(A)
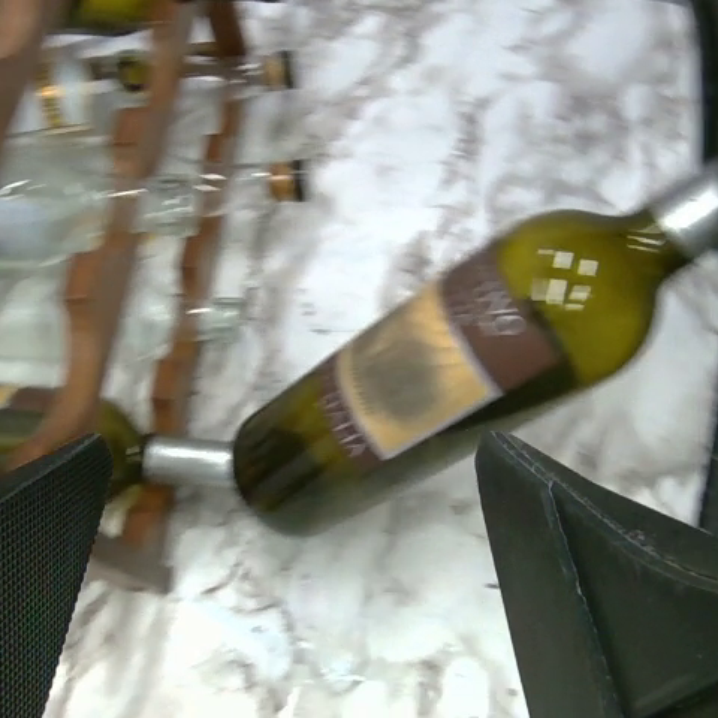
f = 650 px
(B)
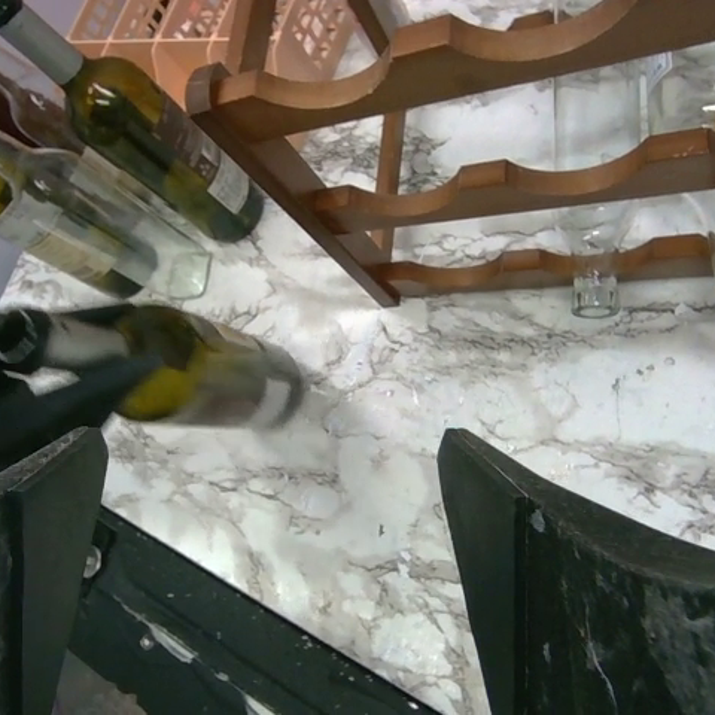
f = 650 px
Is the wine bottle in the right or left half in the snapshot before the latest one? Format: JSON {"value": "right"}
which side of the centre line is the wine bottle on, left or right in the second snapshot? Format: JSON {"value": "left"}
